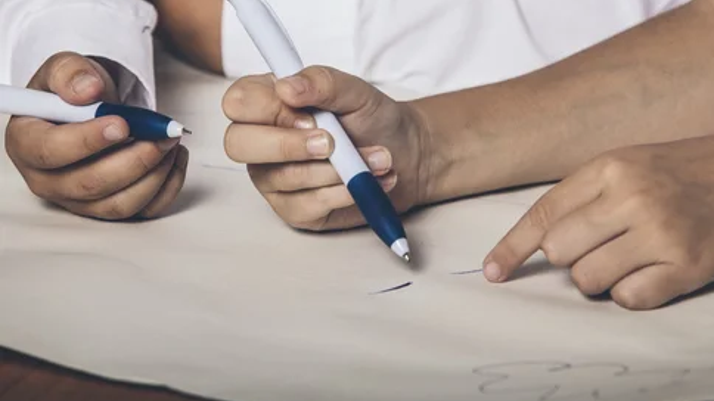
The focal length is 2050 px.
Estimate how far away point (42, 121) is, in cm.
86.0
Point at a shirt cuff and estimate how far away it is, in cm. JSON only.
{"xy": [298, 8], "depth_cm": 102.8}
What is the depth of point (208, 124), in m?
0.99
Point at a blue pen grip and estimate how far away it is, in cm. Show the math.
Location: (137, 121)
Endpoints: (99, 106), (167, 133)
Size in pixels = √((167 − 99)² + (133 − 106)²) = 73 px
Real size ≈ 3.0 cm
Depth = focal length × real size ÷ size in pixels = 2050 × 3.0 ÷ 73 = 84.2 cm
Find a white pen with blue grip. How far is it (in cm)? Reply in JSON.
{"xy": [329, 123], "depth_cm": 82.4}
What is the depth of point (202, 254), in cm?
83.7
